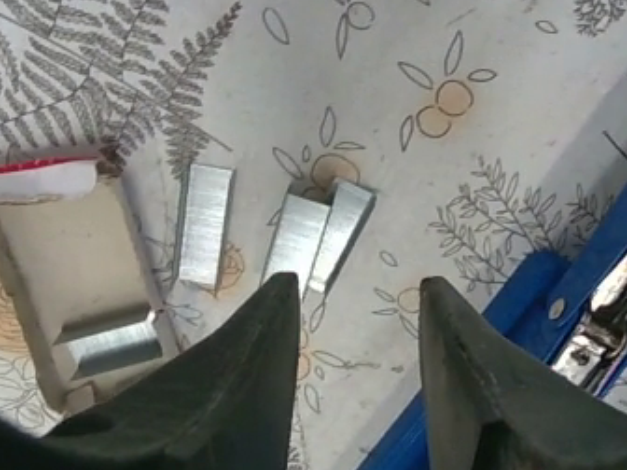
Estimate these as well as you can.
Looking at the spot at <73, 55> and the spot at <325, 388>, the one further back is the spot at <325, 388>.
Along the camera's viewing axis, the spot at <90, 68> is 18.7 cm out.
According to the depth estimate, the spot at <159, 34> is 18.2 cm from the camera.
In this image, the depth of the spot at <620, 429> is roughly 7.0 cm.
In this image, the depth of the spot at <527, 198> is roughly 19.3 cm.
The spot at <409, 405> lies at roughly 21.9 cm from the camera.
